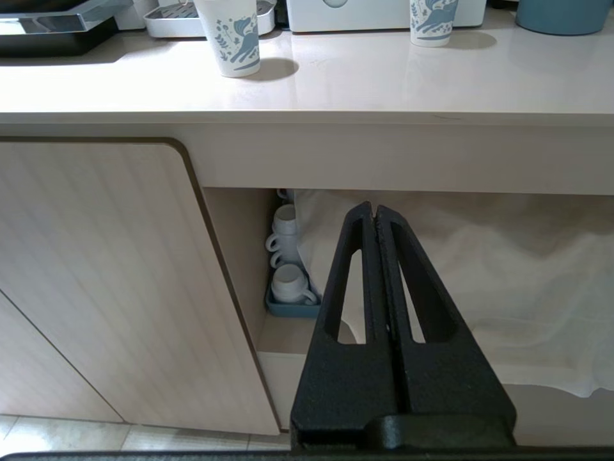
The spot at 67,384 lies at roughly 99.5 centimetres from the camera.
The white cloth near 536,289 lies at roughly 68.1 centimetres from the camera.
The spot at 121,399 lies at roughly 100.7 centimetres from the camera.
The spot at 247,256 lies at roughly 73.4 centimetres from the camera.
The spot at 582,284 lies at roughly 65.5 centimetres from the camera.
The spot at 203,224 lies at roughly 56.2 centimetres from the camera.
